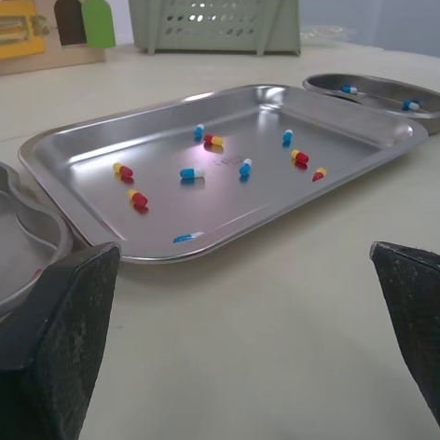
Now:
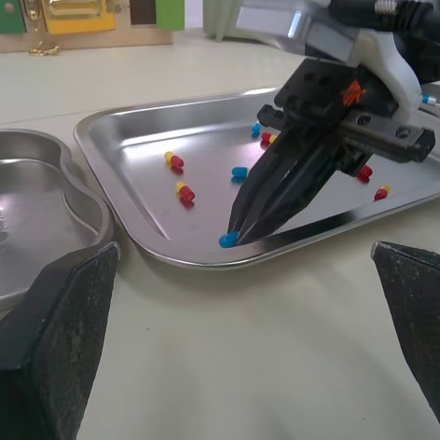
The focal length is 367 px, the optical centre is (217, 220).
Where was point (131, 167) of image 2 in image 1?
[82, 182]
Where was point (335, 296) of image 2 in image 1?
[288, 271]
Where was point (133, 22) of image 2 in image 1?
[63, 43]
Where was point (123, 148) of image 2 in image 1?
[71, 165]
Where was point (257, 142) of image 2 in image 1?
[201, 144]
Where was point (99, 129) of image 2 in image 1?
[44, 149]
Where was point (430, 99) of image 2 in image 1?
[352, 89]
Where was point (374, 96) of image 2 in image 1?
moved
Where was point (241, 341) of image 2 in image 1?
[209, 323]
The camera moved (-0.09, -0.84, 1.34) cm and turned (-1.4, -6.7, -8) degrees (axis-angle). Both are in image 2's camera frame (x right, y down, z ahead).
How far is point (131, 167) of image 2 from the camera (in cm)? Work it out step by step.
In image 1: (82, 182)
Lens distortion: small
With the camera's turn undone = (82, 182) rotated by (1.4, 6.7, 8) degrees = (135, 159)
Disparity in y = 159 - 167 = -8 px, too small to triangulate
Estimated depth ≈ 28.0 cm
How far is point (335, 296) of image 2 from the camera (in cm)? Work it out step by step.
In image 1: (288, 271)
Lens distortion: small
With the camera's turn undone = (288, 271) rotated by (1.4, 6.7, 8) degrees = (326, 276)
Disparity in y = 276 - 296 = -20 px
Pixels from centre = 276 - 220 = 56 px
Depth = (focal length * move down - pixels from centre * move ahead) / disparity = (367 * (-0.84) - 56 * 1.34) / (-20) = (-308.28 - 75.04) / (-20) = -383.32 / (-20) = 19.2 cm
